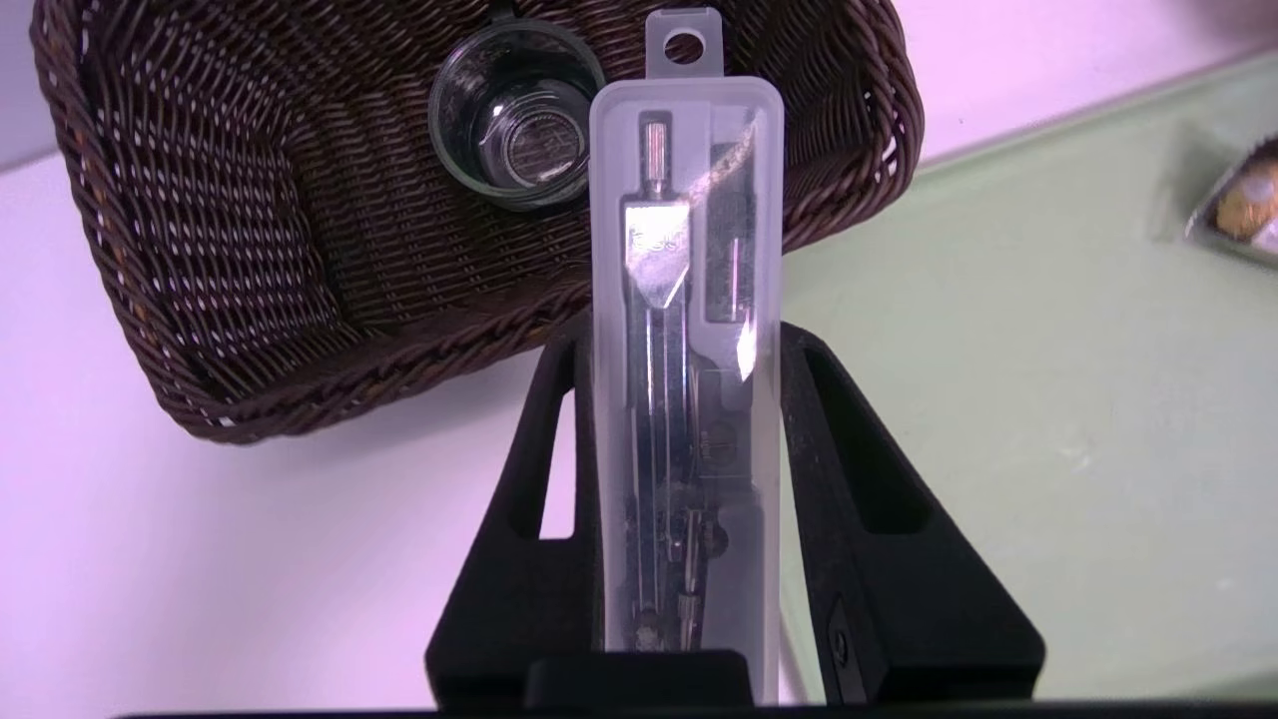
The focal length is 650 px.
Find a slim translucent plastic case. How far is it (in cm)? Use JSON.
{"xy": [685, 126], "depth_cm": 15.4}
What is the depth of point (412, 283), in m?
0.324
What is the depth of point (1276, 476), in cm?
28.2
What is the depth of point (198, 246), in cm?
26.8
